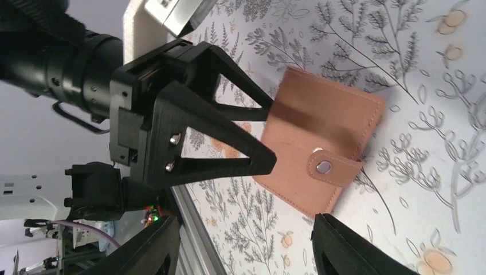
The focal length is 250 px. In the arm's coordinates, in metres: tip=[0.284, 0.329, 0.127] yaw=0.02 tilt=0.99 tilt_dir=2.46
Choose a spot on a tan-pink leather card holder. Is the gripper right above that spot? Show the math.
Tan-pink leather card holder: at (324, 116)
Going straight down, the gripper lands at: (380, 201)
Offset right in the image ≈ -0.025 m
Offset up in the image ≈ 0.062 m
Image right, in the arm's axes = (cos(yaw), sin(yaw)) = (cos(0.02), sin(0.02)) = (1.000, 0.020)
Image up, in the arm's axes = (-sin(yaw), cos(yaw)) = (-0.020, 1.000)
Move = offset right * image right + offset up * image up = -0.025 * (1.000, 0.020) + 0.062 * (-0.020, 1.000) = (-0.026, 0.061) m
Goal = tip + move = (0.284, 0.329) + (-0.026, 0.061) = (0.258, 0.390) m
Distance to move = sqrt((-0.026)^2 + 0.061^2) = 0.066 m
Lined up (within 0.02 m)? 0.066 >= 0.02, so no
